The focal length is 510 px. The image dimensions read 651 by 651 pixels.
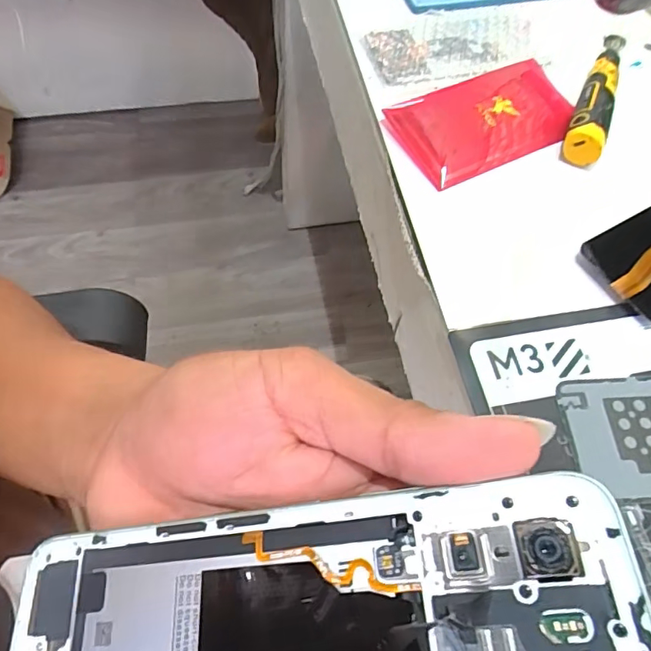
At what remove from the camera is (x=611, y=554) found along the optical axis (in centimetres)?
10.7

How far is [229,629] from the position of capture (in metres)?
0.128

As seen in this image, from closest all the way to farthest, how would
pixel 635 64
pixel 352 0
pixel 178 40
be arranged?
pixel 635 64
pixel 352 0
pixel 178 40

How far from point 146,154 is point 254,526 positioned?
145.7cm

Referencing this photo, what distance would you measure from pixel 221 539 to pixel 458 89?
1.350ft

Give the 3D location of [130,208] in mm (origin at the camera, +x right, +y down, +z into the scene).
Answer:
(-492, -296, 1282)

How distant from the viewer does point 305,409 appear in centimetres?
13.8

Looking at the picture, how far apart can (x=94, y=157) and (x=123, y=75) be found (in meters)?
0.229

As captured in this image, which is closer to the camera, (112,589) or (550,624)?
(550,624)

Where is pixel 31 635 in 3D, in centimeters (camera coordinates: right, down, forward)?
(-8.4, 8.9, 14.6)

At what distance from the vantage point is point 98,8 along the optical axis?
1.124 meters

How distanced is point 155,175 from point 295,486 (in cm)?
139.6

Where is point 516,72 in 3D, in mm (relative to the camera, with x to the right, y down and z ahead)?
(165, -219, 440)

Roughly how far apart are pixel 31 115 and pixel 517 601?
65.10 inches

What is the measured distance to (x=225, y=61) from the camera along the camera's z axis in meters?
1.299

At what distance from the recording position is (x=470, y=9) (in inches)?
19.11

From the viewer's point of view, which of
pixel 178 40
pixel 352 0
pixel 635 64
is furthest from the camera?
pixel 178 40

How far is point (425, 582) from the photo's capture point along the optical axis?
117 millimetres

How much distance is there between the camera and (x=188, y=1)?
1118 millimetres

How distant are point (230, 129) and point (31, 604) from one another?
4.943ft

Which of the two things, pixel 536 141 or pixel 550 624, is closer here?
pixel 550 624

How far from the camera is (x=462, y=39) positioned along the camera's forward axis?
45.6cm
